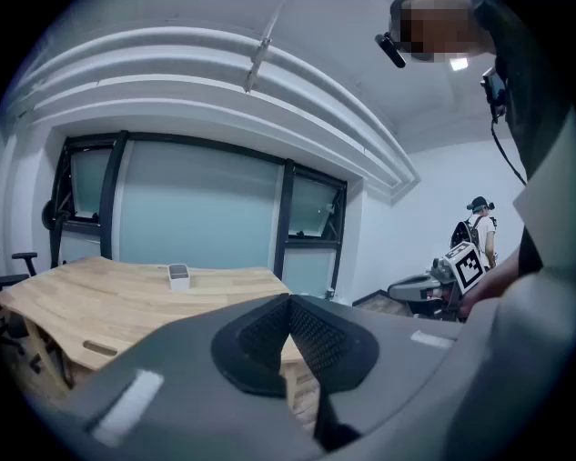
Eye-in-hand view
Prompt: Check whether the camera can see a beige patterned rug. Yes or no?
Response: No.

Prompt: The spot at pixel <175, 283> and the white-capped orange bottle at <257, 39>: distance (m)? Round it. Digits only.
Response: Not in frame.

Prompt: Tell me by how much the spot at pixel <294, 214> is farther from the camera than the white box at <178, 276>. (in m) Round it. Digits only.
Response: 1.25

